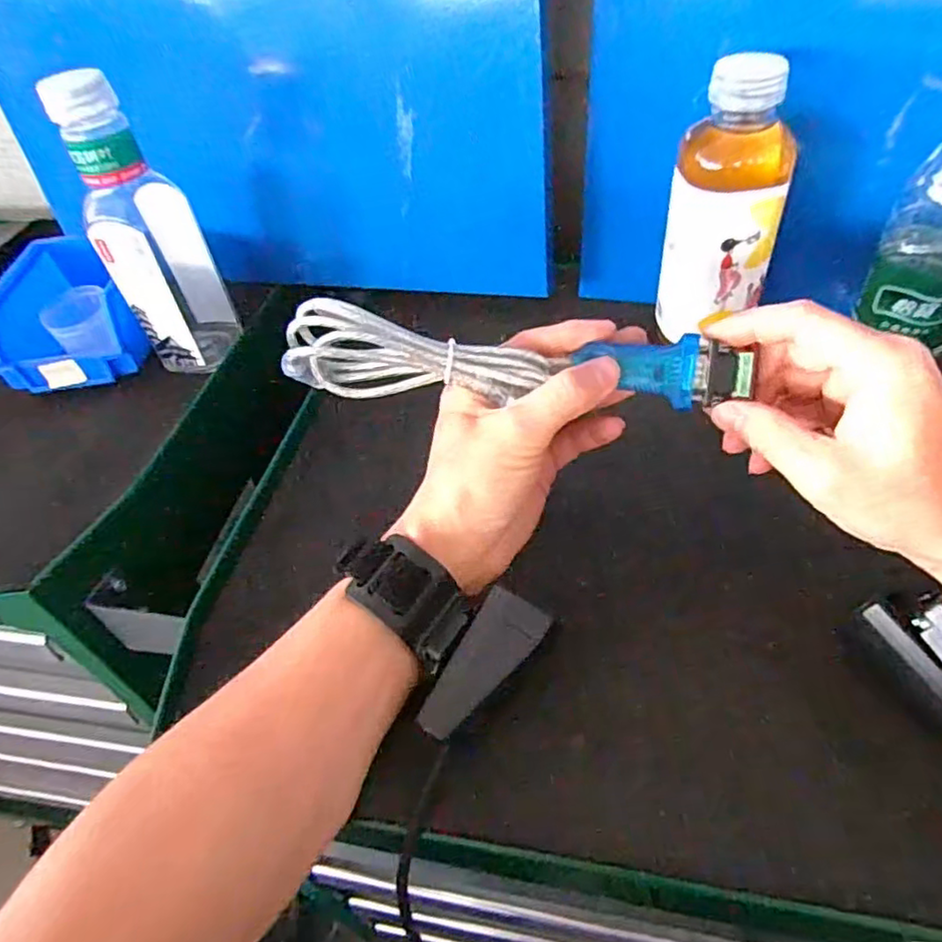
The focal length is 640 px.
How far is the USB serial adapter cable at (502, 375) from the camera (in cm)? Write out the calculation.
Endpoints: (286, 344), (698, 388)
True size ≈ 20.0 cm
Size in the image = √((698 − 286)² + (388 − 344)²) = 414 px
Depth = focal length × true size ÷ size in the image = 640 × 20.0 ÷ 414 = 30.9 cm
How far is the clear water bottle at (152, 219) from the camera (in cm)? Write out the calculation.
Endpoints: (46, 77), (219, 365)
True size ≈ 24.6 cm
Size in the image = √((219 − 46)² + (365 − 77)²) = 336 px
Depth = focal length × true size ÷ size in the image = 640 × 24.6 ÷ 336 = 46.9 cm
